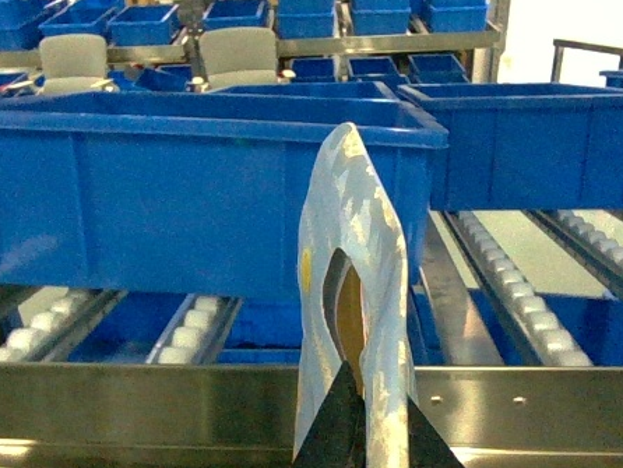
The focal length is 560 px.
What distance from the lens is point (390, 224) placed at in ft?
0.30

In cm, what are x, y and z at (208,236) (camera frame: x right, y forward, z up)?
(-9.6, 52.7, -0.3)

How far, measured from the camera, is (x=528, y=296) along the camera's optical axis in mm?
562

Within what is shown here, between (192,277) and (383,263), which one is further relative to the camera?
(192,277)

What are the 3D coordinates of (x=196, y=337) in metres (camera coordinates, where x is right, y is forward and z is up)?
(-0.102, 0.495, -0.092)

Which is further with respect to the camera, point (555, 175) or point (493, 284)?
point (555, 175)

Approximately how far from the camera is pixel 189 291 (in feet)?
1.81

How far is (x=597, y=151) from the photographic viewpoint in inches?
32.29

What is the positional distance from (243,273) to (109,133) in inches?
6.90

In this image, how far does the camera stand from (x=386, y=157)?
0.49m

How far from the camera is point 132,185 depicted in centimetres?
51.4

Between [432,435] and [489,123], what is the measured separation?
79.3cm

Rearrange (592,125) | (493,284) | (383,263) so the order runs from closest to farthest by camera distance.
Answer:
(383,263) < (493,284) < (592,125)

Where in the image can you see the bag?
[342,203]

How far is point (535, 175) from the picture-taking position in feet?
2.74

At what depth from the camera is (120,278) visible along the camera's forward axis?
550 millimetres

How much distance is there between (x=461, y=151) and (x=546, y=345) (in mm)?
411

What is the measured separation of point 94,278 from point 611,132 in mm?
724
